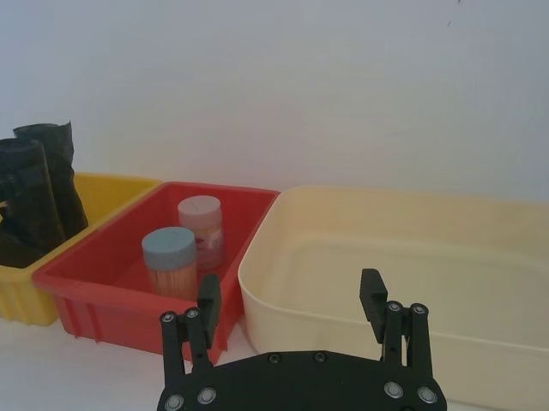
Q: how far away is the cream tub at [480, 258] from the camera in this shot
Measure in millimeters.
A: 445 mm.
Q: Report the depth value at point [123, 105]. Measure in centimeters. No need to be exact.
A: 54 cm.
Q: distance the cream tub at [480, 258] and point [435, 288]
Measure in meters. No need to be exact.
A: 0.11 m.
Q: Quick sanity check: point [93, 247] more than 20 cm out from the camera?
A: Yes.
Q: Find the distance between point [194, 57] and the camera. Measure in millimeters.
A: 492 mm.
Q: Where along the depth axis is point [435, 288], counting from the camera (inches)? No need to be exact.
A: 15 in.
